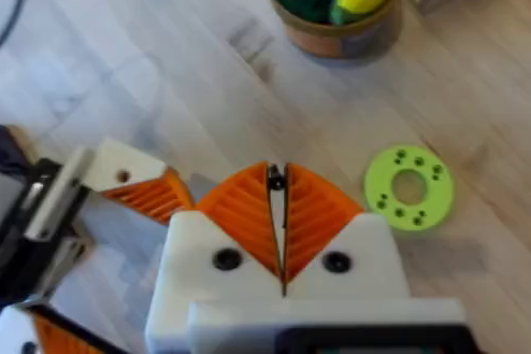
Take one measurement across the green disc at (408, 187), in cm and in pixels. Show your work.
Physical size ≈ 9.0 cm
Edge pixels: (377, 156), (441, 219)
Size in the image = √((441 - 377)² + (219 - 156)²) = 90 px
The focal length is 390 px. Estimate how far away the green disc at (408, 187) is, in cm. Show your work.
Distance from the camera = focal length · physical size / size in the image = 390 · 9.0 / 90 = 39.0 cm
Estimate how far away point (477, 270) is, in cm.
40.1
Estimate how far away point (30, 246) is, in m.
0.276
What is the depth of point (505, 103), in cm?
42.8
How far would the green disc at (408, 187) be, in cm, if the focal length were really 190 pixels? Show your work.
Distance from the camera = focal length · physical size / size in the image = 190 · 9.0 / 90 = 19.0 cm
